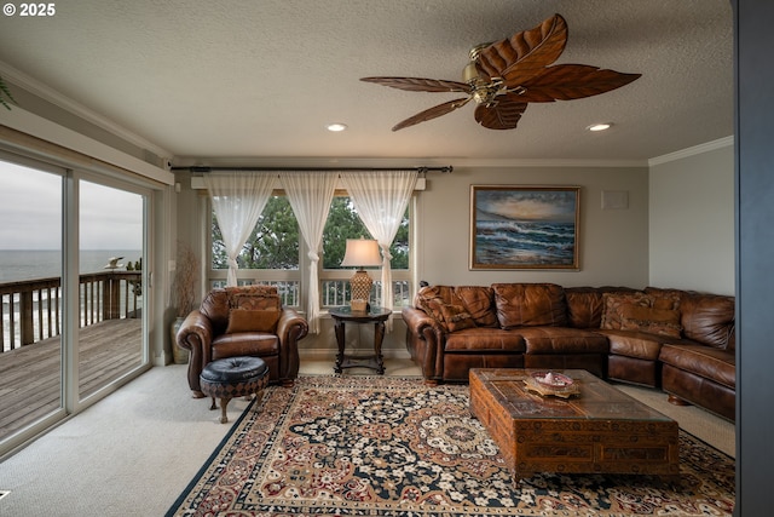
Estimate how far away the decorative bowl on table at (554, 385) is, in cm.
220.1
